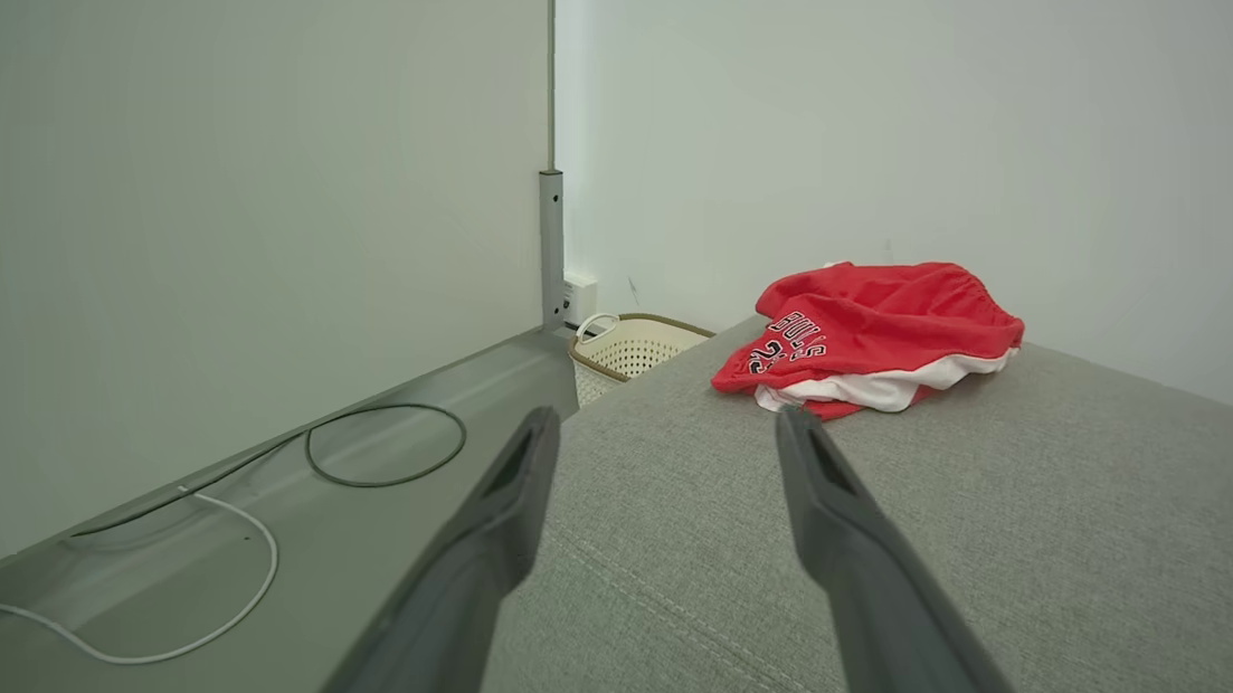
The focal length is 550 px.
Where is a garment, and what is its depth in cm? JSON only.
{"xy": [881, 332], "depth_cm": 38.4}
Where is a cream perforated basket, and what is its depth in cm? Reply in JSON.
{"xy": [643, 338], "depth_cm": 98.7}
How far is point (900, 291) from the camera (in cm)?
43.1
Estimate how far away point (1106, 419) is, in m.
0.361
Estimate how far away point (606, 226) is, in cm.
100.7
